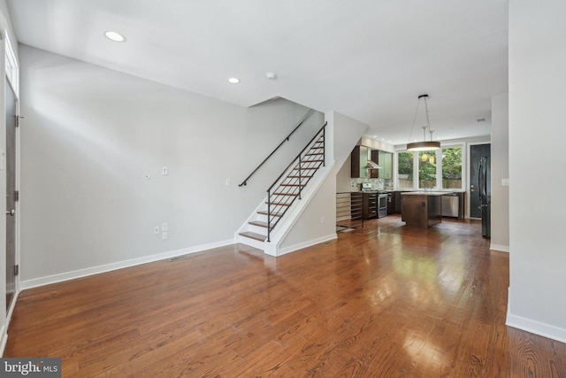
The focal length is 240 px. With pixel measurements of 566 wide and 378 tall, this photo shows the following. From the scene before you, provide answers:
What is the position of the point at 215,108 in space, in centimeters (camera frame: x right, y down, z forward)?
(-120, -143, 429)

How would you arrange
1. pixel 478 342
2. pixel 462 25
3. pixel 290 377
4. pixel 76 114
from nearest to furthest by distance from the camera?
1. pixel 290 377
2. pixel 478 342
3. pixel 462 25
4. pixel 76 114

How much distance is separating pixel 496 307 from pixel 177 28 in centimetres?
408

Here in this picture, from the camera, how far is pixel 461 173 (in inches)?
317

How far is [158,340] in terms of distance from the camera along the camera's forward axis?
6.05ft

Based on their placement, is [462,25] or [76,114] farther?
[76,114]

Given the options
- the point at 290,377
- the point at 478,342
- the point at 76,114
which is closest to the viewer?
the point at 290,377

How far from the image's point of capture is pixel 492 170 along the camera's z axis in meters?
4.36

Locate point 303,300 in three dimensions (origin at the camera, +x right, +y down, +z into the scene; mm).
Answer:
(211, 1132, 2447)

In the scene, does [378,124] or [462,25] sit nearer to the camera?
[462,25]

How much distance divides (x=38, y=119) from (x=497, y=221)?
22.6 ft

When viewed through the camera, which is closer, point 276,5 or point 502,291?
point 276,5

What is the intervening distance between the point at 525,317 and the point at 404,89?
10.6 feet

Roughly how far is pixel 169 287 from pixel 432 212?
642 centimetres

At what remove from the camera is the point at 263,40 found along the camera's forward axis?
2.54 meters

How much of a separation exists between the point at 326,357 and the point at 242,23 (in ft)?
9.42

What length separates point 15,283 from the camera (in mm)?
2504

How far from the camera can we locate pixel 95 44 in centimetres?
267

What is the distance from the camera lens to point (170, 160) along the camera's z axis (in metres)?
3.78

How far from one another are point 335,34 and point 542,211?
235 cm

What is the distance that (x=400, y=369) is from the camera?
1.54m

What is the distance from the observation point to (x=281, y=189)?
220 inches

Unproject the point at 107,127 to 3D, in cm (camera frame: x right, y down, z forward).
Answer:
(-232, -82, 319)
